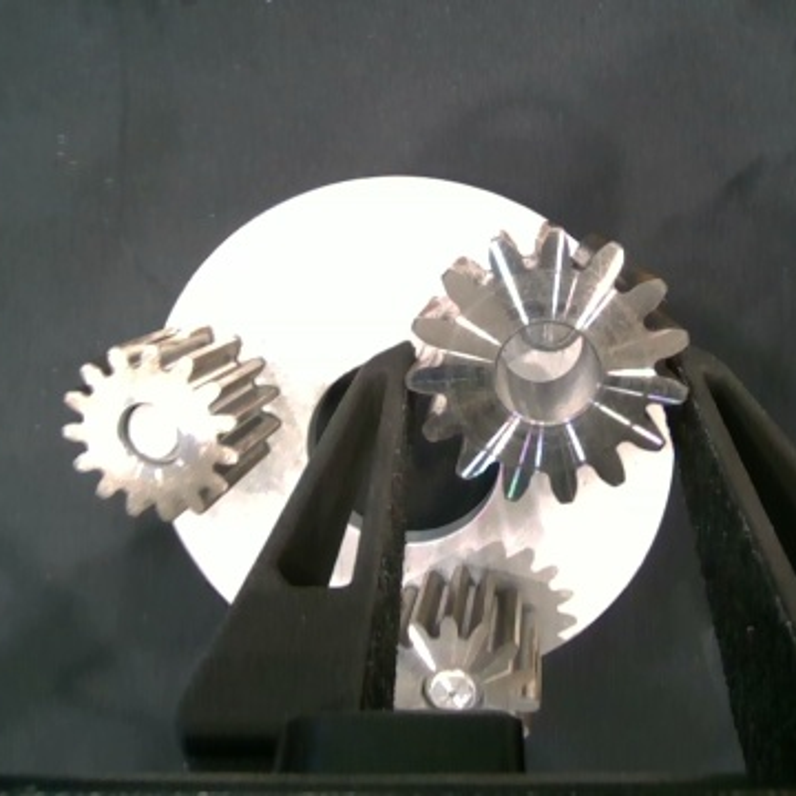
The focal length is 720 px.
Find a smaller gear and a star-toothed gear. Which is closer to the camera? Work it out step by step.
Smaller gear: pixel (175, 430), depth ≈ 16.1 cm
Star-toothed gear: pixel (542, 352), depth ≈ 10.6 cm
Compare the depths: 10.6 < 16.1
Closer: star-toothed gear
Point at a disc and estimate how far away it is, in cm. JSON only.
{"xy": [317, 284], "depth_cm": 17.7}
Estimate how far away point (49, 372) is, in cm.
19.7
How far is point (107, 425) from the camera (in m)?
0.162
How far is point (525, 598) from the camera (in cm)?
19.3
